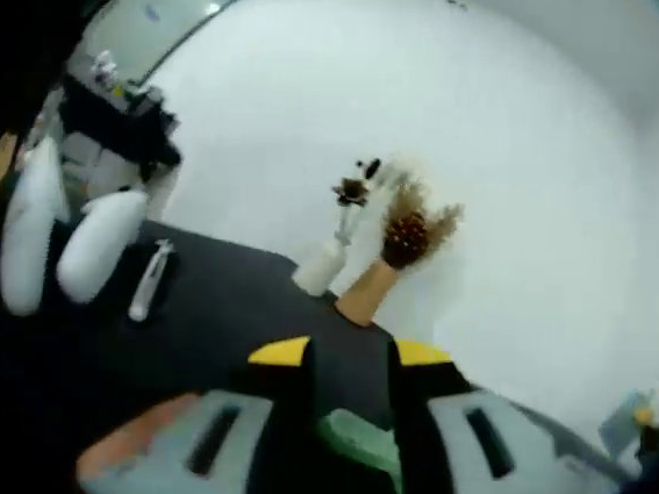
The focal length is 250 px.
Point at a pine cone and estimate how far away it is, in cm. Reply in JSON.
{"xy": [406, 235], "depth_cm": 48.1}
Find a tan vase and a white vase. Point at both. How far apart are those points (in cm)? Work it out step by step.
Tan vase: pixel (359, 302), depth ≈ 48.3 cm
White vase: pixel (319, 272), depth ≈ 48.6 cm
Difference across the image ≈ 10.4 cm
Depth difference = 48.6 - 48.3 = 0.3 cm
Total distance = √(difference across the image² + depth difference²) = √(10.4² + 0.3²) = 10.4 cm
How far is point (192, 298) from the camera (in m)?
0.176
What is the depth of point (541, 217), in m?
0.606
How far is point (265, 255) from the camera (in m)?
0.518
